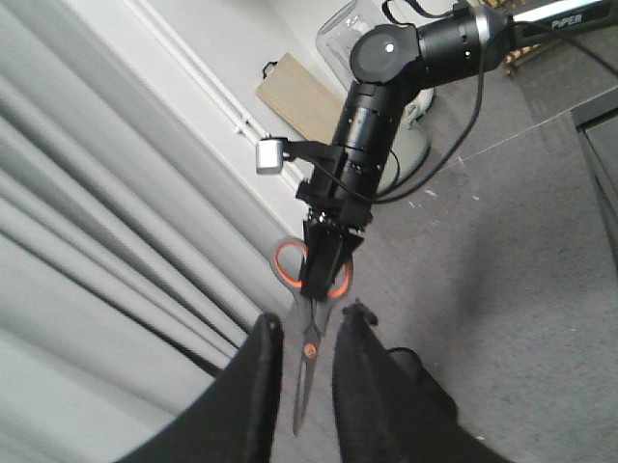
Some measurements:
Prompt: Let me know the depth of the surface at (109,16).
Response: 958 mm.

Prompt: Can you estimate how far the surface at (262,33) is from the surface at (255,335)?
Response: 1351 mm.

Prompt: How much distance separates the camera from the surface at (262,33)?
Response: 1337 mm.

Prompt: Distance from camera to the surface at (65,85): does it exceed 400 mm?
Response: Yes.

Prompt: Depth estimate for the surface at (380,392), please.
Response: 79 mm.

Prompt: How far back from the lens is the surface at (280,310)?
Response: 1079 mm.

